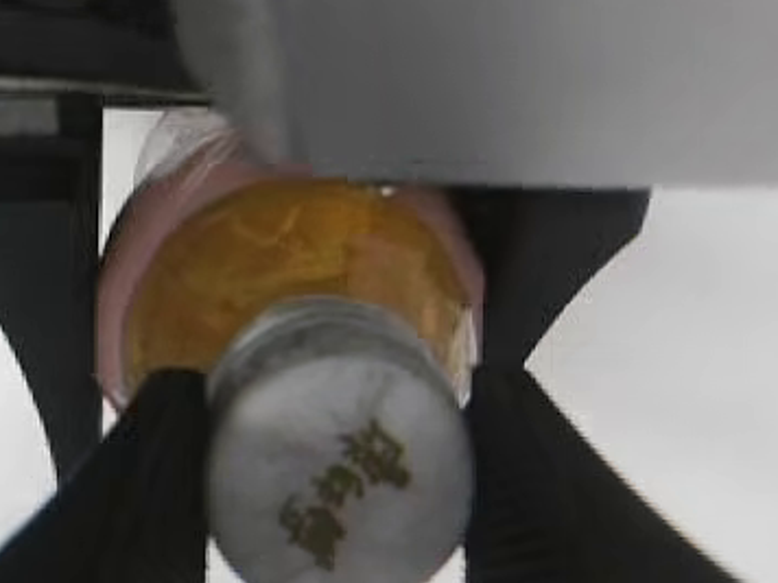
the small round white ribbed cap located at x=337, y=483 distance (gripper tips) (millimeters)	11
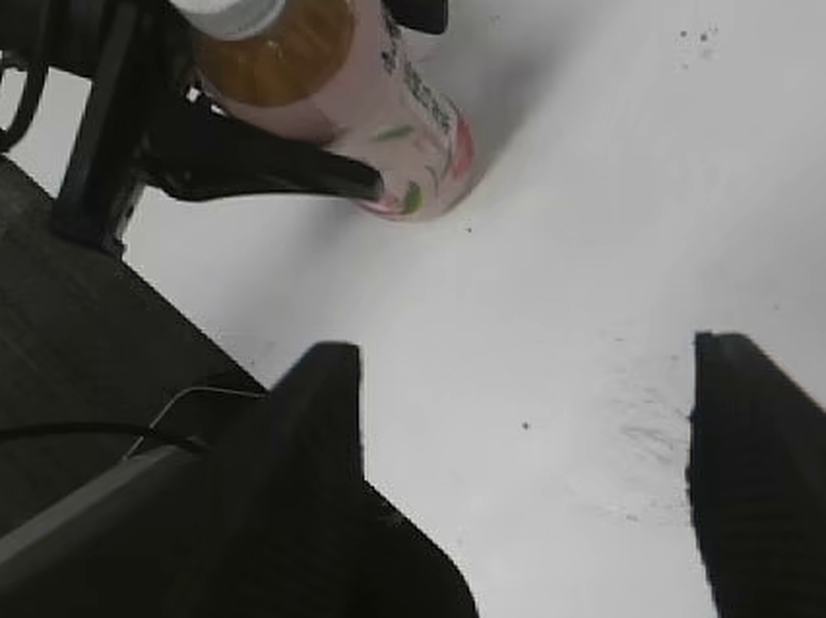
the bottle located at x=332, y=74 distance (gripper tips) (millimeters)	188
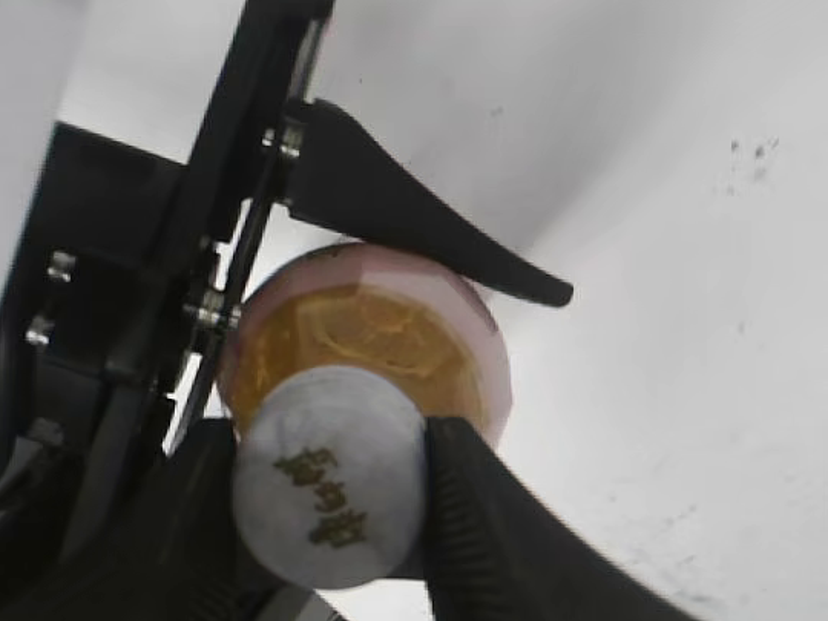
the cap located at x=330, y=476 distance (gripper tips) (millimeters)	16
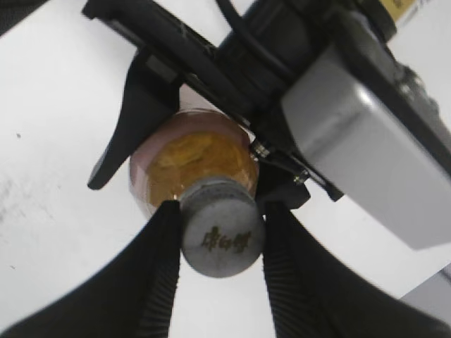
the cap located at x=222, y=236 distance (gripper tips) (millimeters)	6
